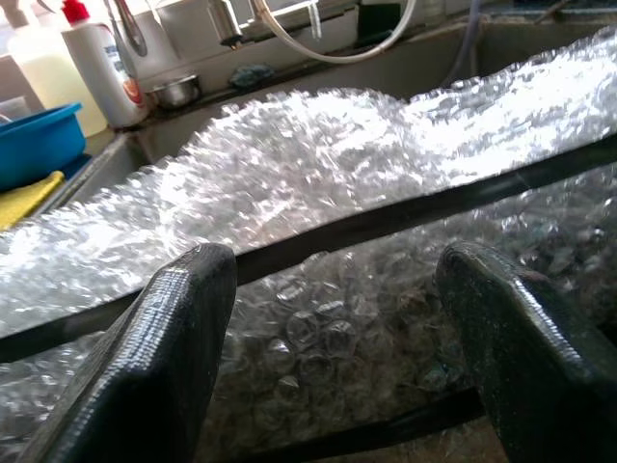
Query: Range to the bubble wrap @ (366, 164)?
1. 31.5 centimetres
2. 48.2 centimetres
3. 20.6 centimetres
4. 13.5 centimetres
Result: 4.
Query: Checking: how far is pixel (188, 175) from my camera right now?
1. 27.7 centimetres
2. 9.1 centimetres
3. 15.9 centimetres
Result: 3.
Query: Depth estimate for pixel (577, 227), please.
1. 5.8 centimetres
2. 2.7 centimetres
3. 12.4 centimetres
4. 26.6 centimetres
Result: 3.
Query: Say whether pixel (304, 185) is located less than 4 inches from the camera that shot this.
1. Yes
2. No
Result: 2.
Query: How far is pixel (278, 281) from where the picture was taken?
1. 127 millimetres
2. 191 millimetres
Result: 1.
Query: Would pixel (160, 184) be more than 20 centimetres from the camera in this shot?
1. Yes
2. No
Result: 2.
